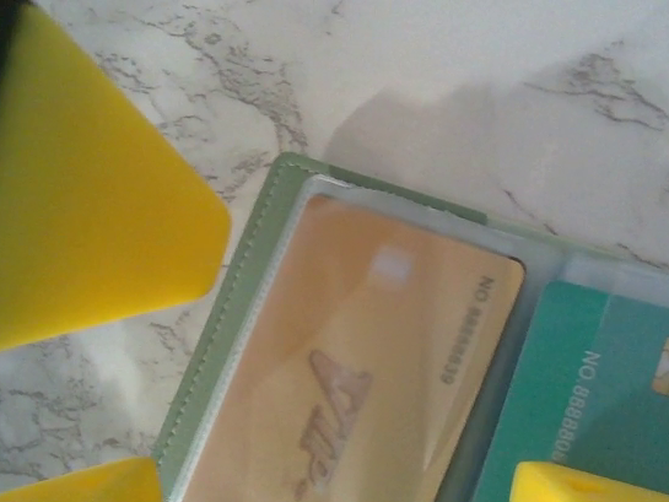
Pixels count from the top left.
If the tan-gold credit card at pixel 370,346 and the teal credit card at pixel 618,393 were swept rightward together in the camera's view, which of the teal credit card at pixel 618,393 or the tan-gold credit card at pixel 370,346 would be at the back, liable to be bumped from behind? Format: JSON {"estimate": "the tan-gold credit card"}
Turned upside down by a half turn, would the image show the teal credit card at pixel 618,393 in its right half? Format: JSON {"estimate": "no"}
